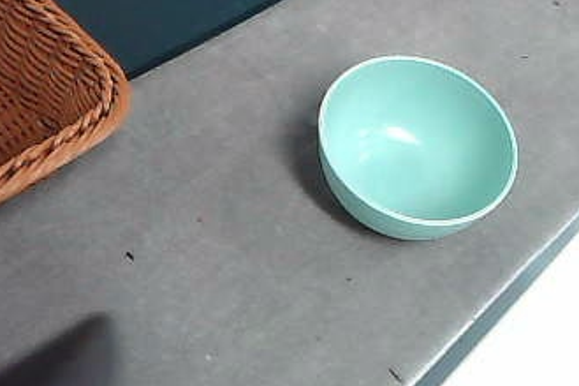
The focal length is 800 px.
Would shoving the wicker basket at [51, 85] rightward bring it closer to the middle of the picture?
Yes.
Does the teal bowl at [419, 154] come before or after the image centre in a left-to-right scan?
After.
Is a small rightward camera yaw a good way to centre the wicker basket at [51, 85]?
No.
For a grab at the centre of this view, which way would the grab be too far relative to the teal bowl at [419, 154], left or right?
Left.
